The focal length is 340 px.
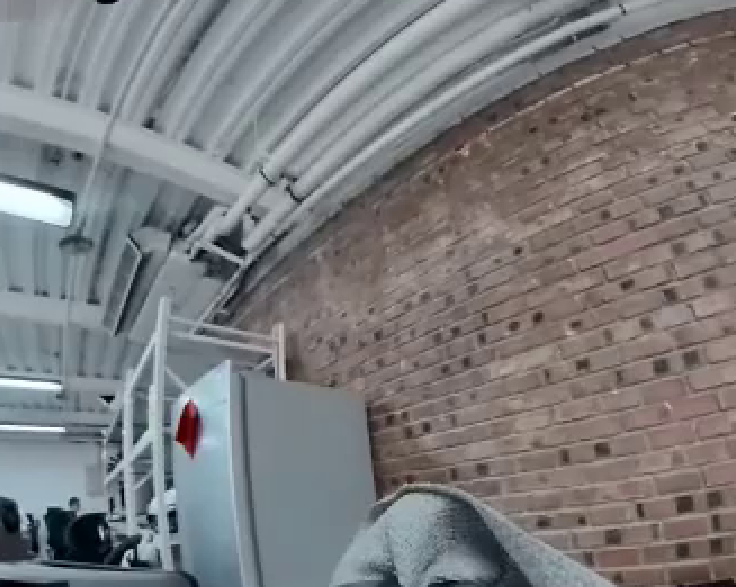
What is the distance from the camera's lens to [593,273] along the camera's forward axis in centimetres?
87.5

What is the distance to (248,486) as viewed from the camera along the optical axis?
29.73 inches

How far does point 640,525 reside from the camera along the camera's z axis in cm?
53.2

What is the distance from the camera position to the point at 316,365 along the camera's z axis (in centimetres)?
160.2

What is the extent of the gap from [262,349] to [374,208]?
874 millimetres

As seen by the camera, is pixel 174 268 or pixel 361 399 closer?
pixel 361 399

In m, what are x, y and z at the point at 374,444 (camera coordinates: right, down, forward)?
(0.016, 0.568, 1.209)

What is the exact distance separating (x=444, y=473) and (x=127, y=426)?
1.86 metres

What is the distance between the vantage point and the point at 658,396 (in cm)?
63.6

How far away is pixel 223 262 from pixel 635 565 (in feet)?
8.11

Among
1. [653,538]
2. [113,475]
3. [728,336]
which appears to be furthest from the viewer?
[113,475]

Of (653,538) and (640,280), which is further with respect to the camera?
(640,280)

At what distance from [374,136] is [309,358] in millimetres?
1046

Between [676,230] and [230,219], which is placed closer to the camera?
[676,230]

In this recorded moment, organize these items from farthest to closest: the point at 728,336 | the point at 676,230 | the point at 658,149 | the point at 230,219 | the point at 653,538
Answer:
the point at 230,219, the point at 658,149, the point at 676,230, the point at 728,336, the point at 653,538

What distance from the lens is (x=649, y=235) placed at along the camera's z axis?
796 millimetres

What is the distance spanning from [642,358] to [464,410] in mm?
550

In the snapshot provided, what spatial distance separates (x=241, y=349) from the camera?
1658mm

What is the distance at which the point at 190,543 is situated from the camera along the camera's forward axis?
85.1 centimetres

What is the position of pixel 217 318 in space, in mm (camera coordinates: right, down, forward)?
(-1131, 142, 2538)

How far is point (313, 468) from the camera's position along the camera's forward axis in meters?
0.92

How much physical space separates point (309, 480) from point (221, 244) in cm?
155.7

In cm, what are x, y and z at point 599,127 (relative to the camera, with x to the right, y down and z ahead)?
(73.8, -61.8, 101.7)
